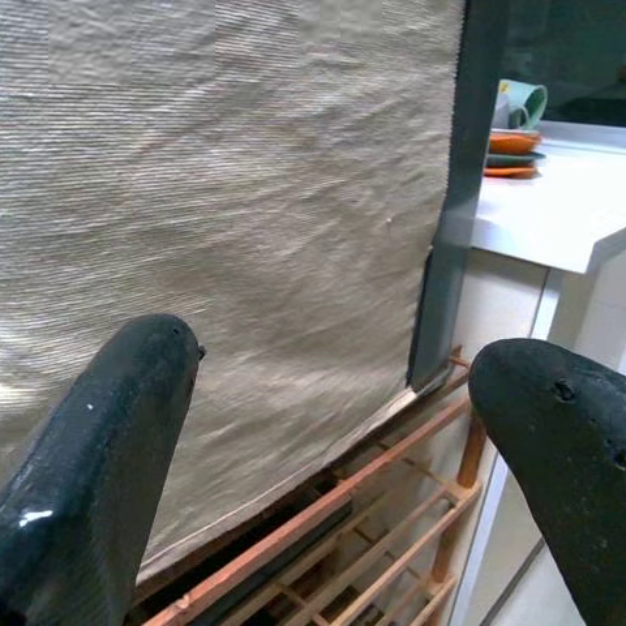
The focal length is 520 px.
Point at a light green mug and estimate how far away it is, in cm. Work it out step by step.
Pixel: (528, 98)
Edge pixels: (517, 127), (524, 83)
Apparent size = √((524 - 517)² + (127 - 83)²) = 45 px
Actual size ≈ 7.0 cm
Depth = focal length · actual size / apparent size = 520 · 7.0 / 45 = 80.9 cm
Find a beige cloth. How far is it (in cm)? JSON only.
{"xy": [227, 166], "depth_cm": 24.0}
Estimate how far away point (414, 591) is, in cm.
68.5
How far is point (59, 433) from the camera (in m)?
0.061
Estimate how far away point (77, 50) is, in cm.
18.6
